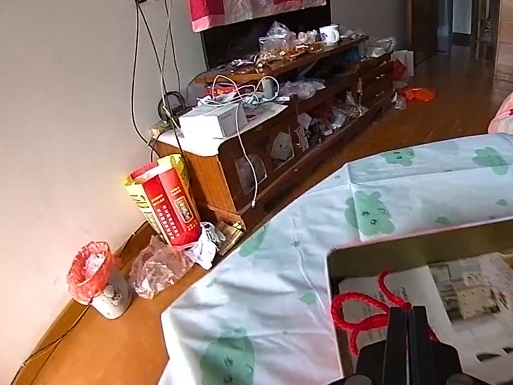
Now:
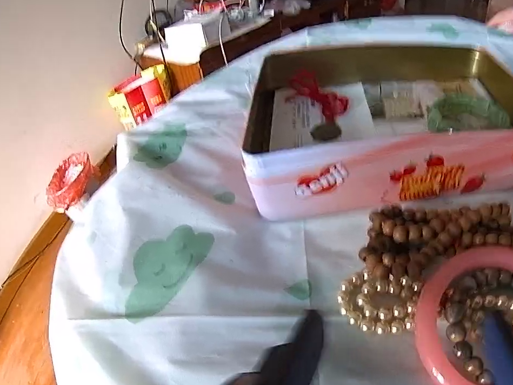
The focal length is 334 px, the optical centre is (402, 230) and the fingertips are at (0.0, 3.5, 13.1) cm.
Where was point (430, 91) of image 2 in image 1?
[497, 268]
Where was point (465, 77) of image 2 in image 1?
out of view
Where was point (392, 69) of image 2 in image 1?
[457, 247]
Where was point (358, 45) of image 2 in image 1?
[423, 226]
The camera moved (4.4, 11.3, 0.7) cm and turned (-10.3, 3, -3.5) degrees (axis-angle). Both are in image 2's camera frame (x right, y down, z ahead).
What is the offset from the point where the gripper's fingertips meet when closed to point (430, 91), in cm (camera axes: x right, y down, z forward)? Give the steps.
Same point in image 1: (497, 268)
Lens distortion: too large to triangulate
Depth by eye ~ 28.6 cm
Right of the camera ~ 2.5 cm
Down from the camera ~ -12.7 cm
Offset = (right, down, depth) - fingertips = (2.5, -12.7, 28.6) - (0.0, 3.5, 13.1) = (2.5, -16.2, 15.5) cm
If I closed now, would that point be between the fingertips? no
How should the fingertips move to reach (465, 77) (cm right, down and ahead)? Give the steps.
Same point in image 1: out of view, so can't triangulate
Depth by eye ~ 29.7 cm
Right of the camera ~ 6.2 cm
Down from the camera ~ -15.0 cm
Offset = (right, down, depth) - fingertips = (6.2, -15.0, 29.7) - (0.0, 3.5, 13.1) = (6.2, -18.5, 16.6) cm
If I closed now, would that point be between the fingertips? no
